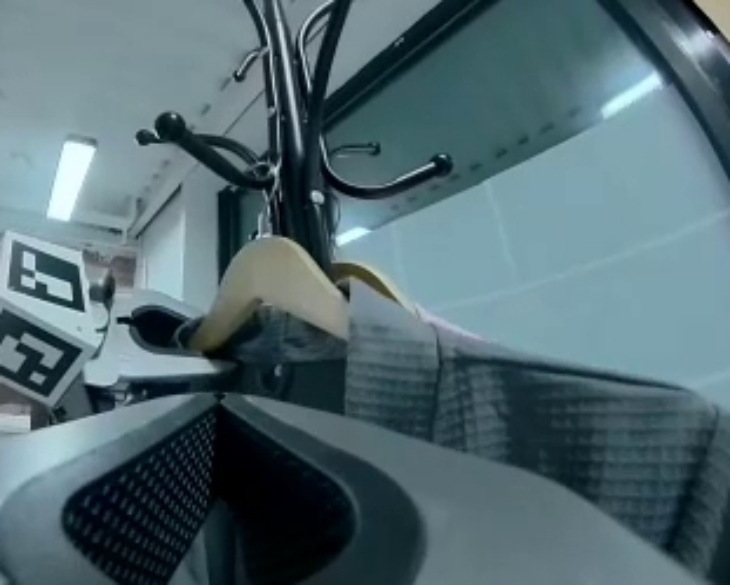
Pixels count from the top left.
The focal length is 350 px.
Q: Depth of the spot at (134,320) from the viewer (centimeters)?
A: 24.2 cm
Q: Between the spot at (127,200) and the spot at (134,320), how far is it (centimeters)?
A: 331.0 cm
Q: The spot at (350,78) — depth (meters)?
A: 1.732 m
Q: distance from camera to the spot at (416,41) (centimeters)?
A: 151.8 cm
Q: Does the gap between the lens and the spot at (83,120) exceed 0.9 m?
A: Yep
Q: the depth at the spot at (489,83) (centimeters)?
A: 135.5 cm
